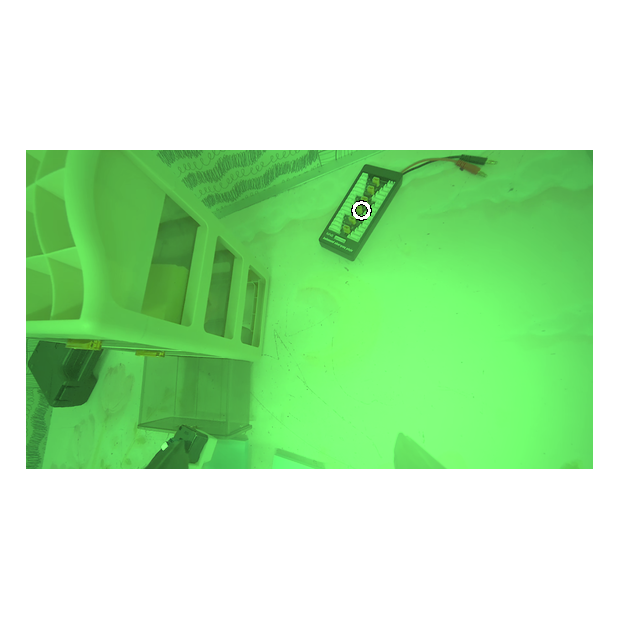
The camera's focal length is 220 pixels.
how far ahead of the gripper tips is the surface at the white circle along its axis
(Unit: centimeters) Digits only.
33.2
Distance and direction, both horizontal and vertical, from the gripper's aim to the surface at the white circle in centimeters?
right by 11.4, then up by 8.8
